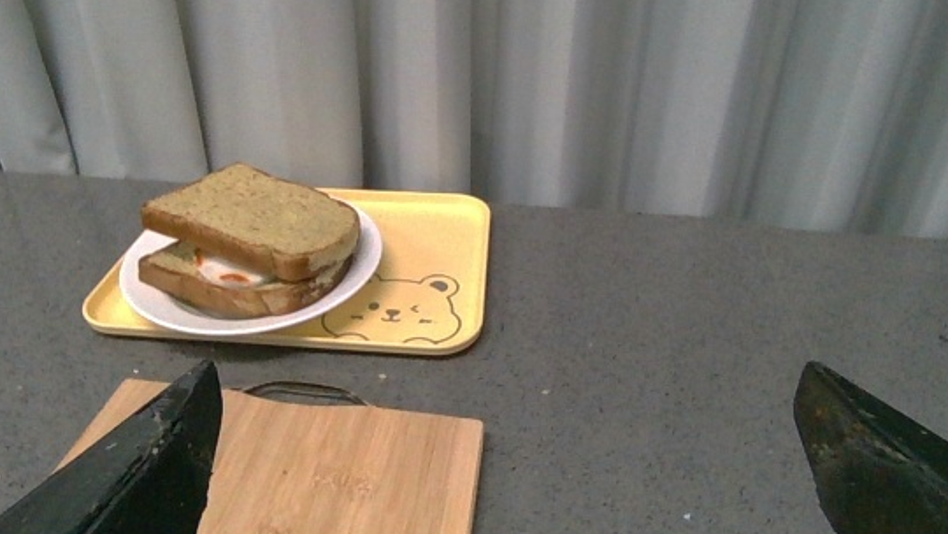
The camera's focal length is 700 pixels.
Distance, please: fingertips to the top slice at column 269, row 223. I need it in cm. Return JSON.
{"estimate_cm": 44.6}
